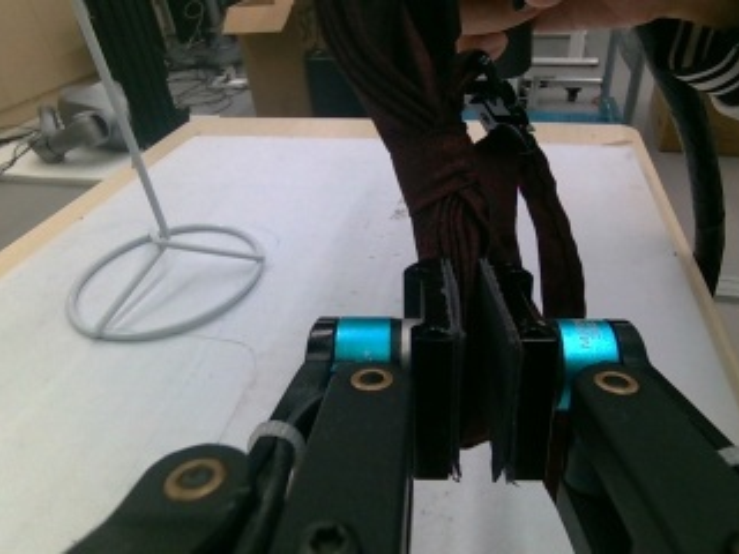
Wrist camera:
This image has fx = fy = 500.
1. Tell me which of the point at (112,125) and the point at (488,155) is more distant from the lens.
point at (112,125)
2. Tell me which of the point at (1,70) and the cloth near (467,174) is more distant from the lens.
point at (1,70)
3. Tell me which of the point at (354,259) and the point at (721,407) is more distant from the lens.
point at (354,259)
4. Tell me which of the point at (580,377) and the point at (638,319) is more distant from the lens.
point at (638,319)
